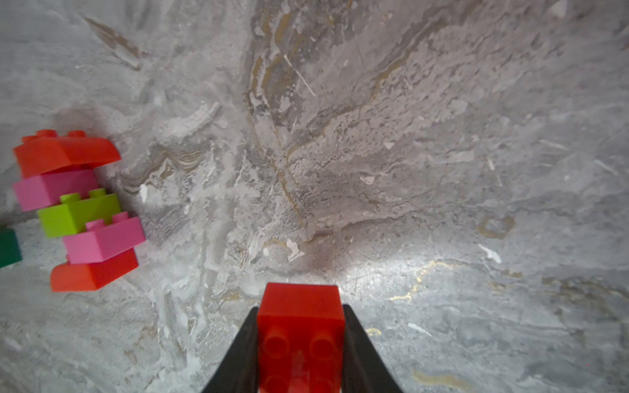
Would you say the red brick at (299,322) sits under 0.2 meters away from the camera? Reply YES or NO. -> YES
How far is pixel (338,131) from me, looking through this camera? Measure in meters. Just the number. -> 0.120
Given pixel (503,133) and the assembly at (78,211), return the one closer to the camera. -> pixel (503,133)
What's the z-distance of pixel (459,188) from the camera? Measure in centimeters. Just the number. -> 11.0
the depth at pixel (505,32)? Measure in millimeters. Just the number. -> 94
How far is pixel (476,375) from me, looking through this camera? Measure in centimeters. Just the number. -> 12.5
